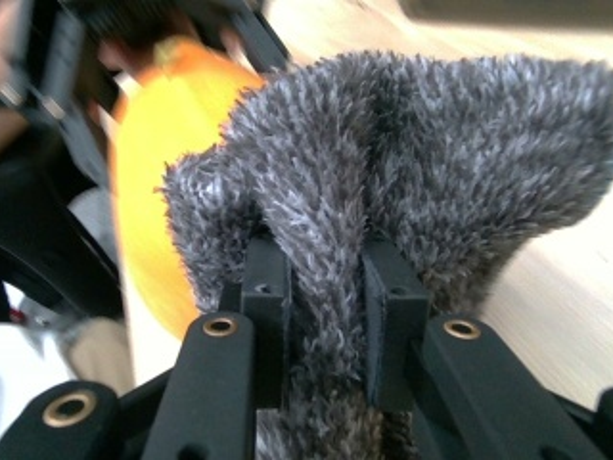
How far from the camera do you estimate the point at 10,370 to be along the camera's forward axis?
0.988ft

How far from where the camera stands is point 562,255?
169 mm

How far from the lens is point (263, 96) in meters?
0.077

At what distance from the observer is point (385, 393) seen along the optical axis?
0.076 meters

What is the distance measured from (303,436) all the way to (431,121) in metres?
0.065

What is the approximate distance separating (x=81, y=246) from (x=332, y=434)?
0.460m

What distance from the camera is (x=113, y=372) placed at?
315 millimetres

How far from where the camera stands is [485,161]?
80 millimetres

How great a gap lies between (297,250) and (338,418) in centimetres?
3.3

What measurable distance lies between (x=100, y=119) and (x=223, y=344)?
6.16 inches

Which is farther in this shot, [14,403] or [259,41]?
[14,403]

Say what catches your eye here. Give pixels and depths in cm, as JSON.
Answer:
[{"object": "grey fur", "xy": [416, 152], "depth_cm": 8.5}]

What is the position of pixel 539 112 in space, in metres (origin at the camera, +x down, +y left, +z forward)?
(-0.021, -0.041, 0.076)

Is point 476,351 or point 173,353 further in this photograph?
point 173,353

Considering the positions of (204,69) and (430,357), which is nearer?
(430,357)

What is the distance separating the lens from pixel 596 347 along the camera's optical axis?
147 millimetres

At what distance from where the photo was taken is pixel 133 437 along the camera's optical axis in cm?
6.0

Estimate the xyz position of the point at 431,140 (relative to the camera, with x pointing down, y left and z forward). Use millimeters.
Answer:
(-17, -24, 83)
